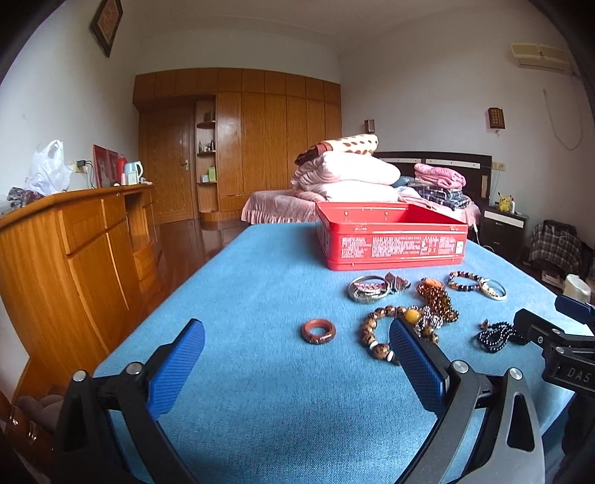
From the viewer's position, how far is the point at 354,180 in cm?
132.0

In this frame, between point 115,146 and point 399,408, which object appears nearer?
point 399,408

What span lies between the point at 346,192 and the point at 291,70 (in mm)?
3316

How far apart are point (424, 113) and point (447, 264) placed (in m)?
3.03

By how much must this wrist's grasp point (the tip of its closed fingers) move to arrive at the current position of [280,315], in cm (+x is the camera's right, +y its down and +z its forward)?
(-1.6, 2.5, 8.5)

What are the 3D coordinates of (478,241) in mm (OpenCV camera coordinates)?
(1762, -121, 1708)

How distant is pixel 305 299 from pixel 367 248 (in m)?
0.12

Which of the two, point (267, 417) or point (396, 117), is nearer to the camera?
point (267, 417)

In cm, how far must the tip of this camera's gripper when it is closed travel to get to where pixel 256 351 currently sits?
6.5

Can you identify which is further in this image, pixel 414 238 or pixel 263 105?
pixel 263 105

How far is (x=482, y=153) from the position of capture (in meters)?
1.72

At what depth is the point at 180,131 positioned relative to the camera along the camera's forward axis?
9.981 feet

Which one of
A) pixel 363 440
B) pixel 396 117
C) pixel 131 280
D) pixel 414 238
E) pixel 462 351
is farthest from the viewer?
pixel 396 117

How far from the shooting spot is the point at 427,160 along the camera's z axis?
2.40 meters

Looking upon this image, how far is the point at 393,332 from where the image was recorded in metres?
0.10

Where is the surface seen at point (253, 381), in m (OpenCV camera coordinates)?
(-0.030, 0.088, 0.138)

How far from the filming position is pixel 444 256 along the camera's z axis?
1.020ft

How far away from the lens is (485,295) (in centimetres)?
21.6

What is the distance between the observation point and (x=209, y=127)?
3028 mm

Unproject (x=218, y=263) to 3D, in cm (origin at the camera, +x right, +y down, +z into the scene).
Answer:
(-12.5, 1.6, 34.6)

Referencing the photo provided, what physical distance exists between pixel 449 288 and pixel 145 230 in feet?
6.65

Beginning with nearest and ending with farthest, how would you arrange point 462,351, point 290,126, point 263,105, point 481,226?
1. point 462,351
2. point 481,226
3. point 263,105
4. point 290,126

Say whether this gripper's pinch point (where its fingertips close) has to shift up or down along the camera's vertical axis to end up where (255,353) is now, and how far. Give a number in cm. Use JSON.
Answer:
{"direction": "down", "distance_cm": 4.3}

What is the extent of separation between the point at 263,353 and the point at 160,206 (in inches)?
155.54

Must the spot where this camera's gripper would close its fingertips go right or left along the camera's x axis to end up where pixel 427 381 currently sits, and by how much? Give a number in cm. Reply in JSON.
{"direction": "right", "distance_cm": 4.7}

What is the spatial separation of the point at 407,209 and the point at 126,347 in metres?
0.58

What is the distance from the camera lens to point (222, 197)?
3.26m
